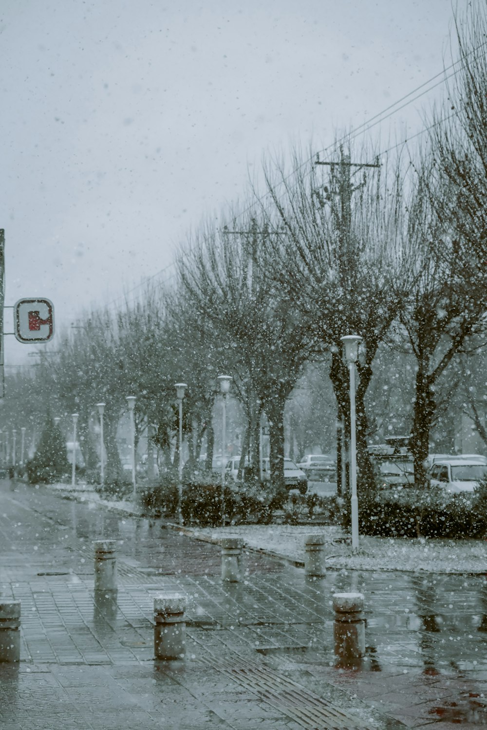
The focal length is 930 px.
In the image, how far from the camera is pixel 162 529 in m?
23.9

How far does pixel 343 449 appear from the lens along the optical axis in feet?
79.9

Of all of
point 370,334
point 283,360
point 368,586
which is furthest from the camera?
point 283,360

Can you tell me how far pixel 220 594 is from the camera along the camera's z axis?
12.6 metres

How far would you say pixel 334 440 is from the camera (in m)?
57.4

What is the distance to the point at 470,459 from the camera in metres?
31.7

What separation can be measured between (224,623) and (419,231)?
12.7 meters

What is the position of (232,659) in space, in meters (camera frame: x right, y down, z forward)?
(-0.10, 2.75, 8.73)

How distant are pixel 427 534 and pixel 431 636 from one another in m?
8.96

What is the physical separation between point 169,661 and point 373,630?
2.67 m

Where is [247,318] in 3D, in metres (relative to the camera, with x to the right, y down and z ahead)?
(0.11, -1.36, 27.25)

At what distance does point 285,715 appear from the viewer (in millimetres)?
6707

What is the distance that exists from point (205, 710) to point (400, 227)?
16071 mm

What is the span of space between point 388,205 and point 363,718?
16.2 metres

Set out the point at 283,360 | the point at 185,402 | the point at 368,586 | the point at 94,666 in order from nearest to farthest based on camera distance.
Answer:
the point at 94,666 → the point at 368,586 → the point at 283,360 → the point at 185,402

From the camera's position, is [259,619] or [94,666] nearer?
[94,666]

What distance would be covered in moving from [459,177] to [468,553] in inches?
260

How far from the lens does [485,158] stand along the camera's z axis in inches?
537

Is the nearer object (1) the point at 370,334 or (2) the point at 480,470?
(1) the point at 370,334

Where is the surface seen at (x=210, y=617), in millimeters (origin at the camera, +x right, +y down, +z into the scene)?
(-392, 2970, 10977)

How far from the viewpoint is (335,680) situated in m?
7.79

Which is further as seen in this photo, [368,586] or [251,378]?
[251,378]

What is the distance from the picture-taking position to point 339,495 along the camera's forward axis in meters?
25.0
